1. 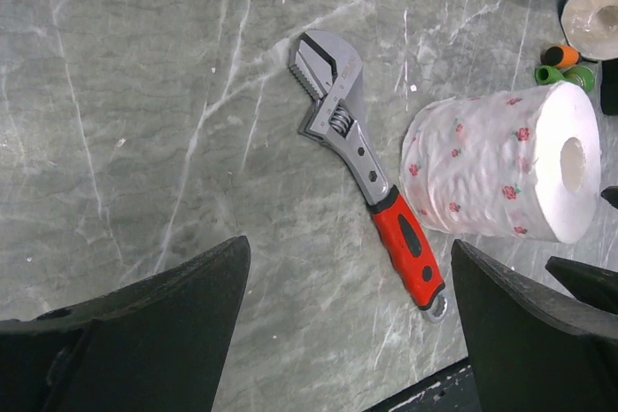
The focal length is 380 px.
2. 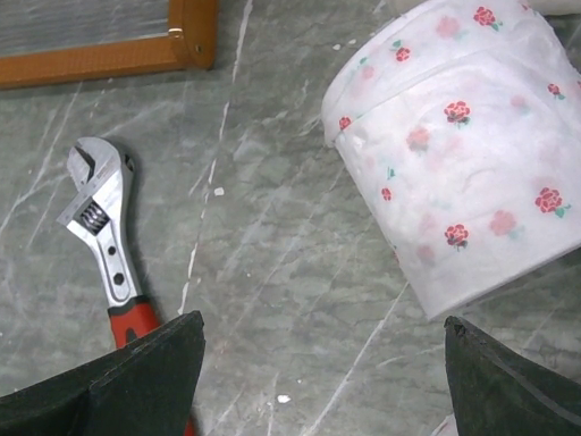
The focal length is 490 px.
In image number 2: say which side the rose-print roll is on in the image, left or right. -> right
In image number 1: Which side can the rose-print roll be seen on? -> right
